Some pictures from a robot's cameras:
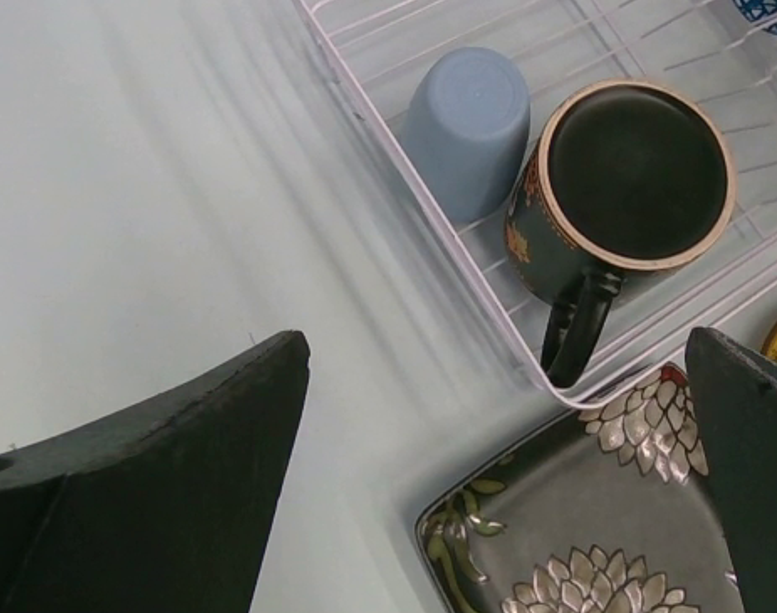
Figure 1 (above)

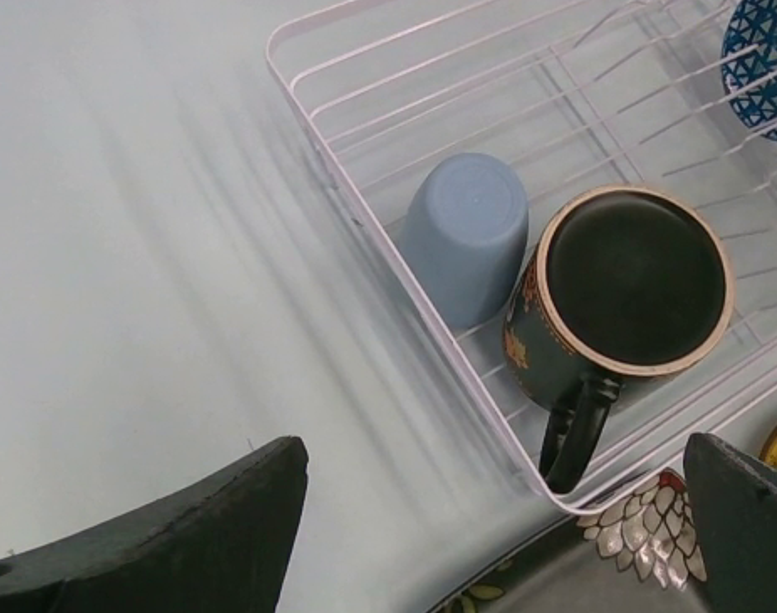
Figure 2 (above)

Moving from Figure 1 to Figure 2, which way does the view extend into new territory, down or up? Up.
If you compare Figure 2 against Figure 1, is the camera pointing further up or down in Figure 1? Down.
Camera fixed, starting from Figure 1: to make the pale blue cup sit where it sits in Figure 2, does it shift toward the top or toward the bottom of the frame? Toward the bottom.
